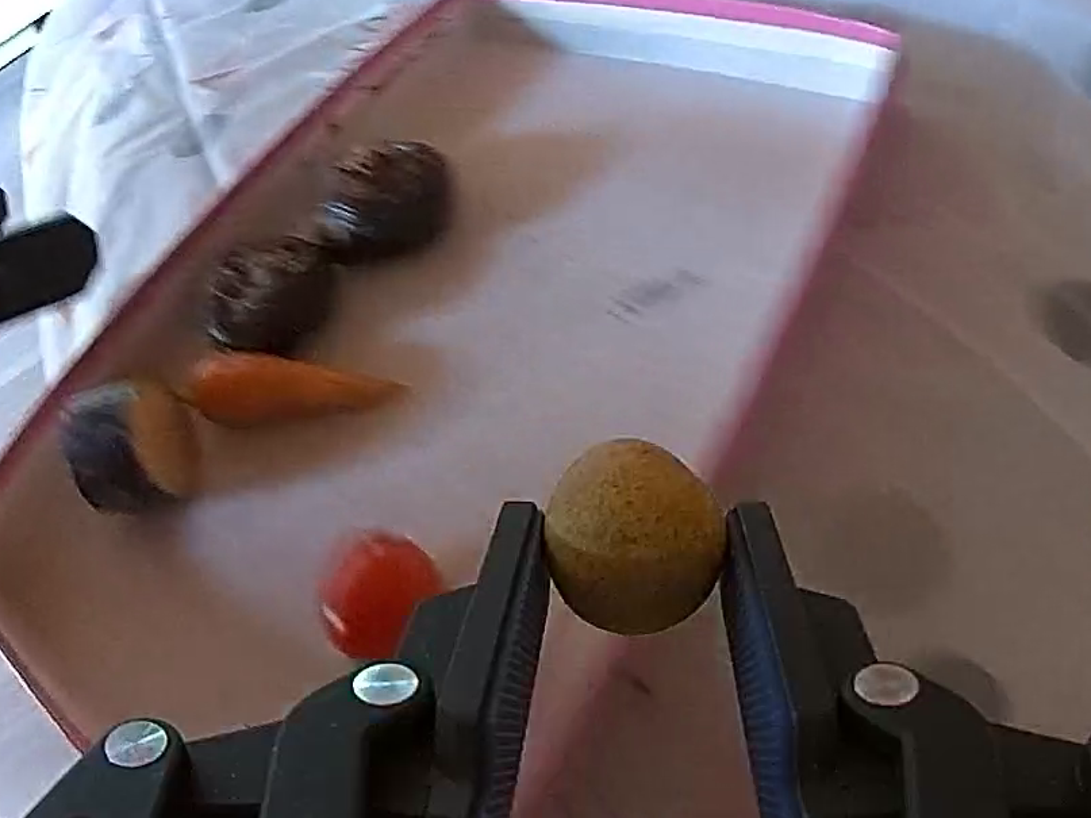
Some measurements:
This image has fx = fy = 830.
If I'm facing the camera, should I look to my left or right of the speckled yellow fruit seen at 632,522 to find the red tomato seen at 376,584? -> Right.
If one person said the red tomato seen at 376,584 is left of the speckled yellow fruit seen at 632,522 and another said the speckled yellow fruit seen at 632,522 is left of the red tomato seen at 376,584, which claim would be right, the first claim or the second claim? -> The first claim.
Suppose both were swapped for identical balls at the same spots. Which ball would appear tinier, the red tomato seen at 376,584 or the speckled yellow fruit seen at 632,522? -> The red tomato.
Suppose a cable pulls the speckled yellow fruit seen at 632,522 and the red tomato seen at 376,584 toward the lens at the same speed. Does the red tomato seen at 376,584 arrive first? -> No.
